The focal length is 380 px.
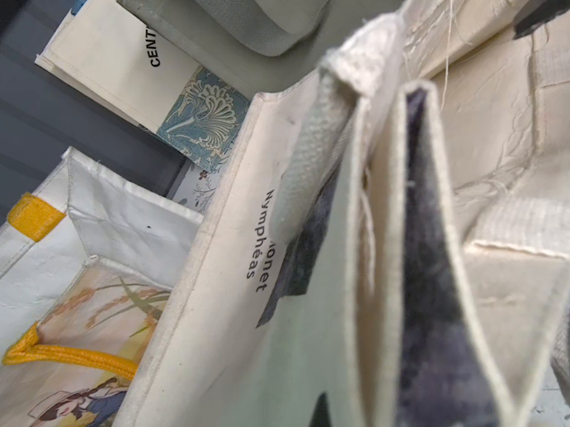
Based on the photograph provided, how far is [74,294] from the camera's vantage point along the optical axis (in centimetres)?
32.8

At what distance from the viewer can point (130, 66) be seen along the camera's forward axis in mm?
539

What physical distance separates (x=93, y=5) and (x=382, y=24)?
1.747 feet

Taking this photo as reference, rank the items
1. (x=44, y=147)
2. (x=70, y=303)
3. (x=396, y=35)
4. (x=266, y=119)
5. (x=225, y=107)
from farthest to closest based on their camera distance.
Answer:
(x=225, y=107) → (x=44, y=147) → (x=70, y=303) → (x=266, y=119) → (x=396, y=35)

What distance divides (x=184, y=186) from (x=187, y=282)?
421 mm

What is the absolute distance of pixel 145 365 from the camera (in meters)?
0.24

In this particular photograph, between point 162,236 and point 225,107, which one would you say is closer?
point 162,236

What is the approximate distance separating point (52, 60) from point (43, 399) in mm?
353

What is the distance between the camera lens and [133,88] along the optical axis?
0.55 meters

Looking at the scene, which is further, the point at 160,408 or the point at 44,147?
the point at 44,147

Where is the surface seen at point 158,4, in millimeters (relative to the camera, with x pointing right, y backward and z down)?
(-114, -368, -182)

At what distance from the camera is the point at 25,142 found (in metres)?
0.54

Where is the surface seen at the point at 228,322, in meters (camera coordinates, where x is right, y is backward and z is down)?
(-0.030, -0.223, 0.057)

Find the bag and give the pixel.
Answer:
[479, 155]

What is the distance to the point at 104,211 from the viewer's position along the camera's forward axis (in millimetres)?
372

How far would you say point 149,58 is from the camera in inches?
21.67

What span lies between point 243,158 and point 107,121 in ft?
1.31

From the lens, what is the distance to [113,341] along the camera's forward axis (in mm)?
346
